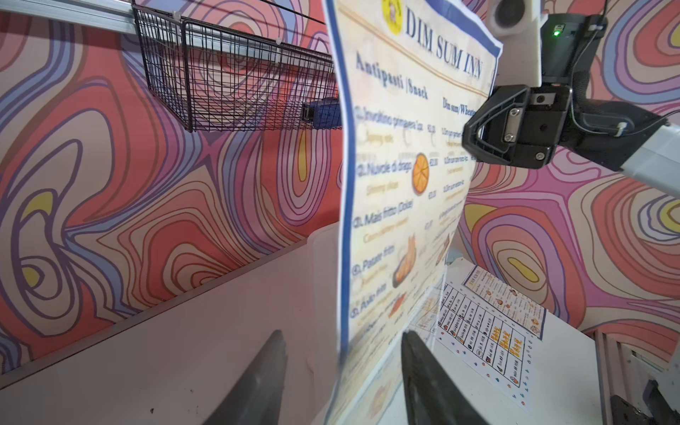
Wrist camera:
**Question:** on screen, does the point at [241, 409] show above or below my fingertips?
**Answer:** below

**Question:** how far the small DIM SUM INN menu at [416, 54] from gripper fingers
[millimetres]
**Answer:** 119mm

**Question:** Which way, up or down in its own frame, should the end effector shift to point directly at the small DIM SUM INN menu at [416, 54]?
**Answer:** up

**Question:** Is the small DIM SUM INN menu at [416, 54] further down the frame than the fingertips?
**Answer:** no

